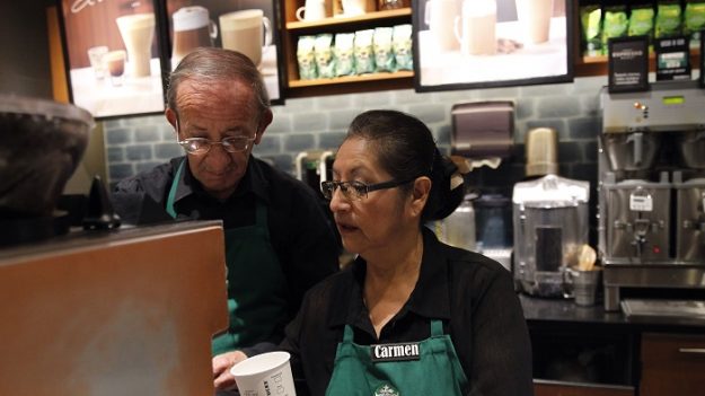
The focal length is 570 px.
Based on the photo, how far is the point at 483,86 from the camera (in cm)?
288

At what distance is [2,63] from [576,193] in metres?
3.49

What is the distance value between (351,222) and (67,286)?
37.0 inches

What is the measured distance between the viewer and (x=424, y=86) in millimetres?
2967

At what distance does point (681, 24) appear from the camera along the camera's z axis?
278 cm

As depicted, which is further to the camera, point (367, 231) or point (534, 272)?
point (534, 272)

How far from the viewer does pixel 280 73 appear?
10.4 ft

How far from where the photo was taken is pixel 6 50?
360cm

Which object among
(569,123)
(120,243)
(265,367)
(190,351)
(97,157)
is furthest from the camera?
(97,157)

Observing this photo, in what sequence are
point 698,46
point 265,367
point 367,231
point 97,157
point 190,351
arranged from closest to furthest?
1. point 190,351
2. point 265,367
3. point 367,231
4. point 698,46
5. point 97,157

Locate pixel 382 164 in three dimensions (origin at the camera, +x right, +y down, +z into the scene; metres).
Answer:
(0.08, -0.09, 1.46)

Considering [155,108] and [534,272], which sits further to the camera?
[155,108]

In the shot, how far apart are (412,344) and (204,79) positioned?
835 millimetres

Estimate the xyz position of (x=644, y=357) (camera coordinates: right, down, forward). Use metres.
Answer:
(1.22, 0.66, 2.36)

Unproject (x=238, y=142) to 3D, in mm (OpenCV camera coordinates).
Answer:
(-292, -142, 1453)

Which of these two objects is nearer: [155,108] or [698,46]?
[698,46]

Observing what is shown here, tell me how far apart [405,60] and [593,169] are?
4.08 feet

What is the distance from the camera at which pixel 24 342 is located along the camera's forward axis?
52 cm

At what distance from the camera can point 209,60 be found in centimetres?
146

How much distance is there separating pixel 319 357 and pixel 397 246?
35 centimetres

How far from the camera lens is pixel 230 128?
4.71 feet

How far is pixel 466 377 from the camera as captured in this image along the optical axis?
1.34 meters

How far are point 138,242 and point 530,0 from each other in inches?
102
